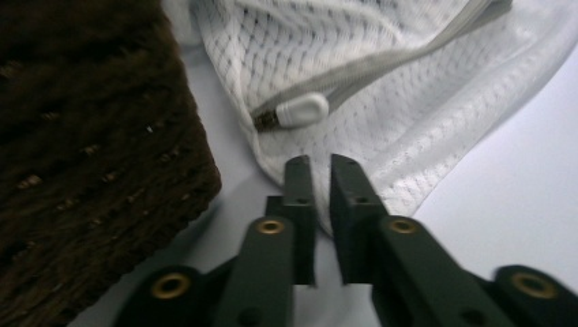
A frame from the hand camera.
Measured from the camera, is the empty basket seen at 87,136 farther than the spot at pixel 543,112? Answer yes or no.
No.
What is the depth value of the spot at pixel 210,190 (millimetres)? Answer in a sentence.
The spot at pixel 210,190 lies at roughly 107mm from the camera.
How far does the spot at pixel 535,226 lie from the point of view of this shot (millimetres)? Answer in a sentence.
The range from the camera to the spot at pixel 535,226 is 120mm.
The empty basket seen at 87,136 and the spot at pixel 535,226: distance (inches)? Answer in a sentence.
As the crow flies, the empty basket seen at 87,136 to the spot at pixel 535,226 is 6.2in.
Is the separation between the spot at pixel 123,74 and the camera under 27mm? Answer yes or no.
No.
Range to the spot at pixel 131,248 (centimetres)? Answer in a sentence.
In camera coordinates, the spot at pixel 131,248 has a depth of 9.5cm.
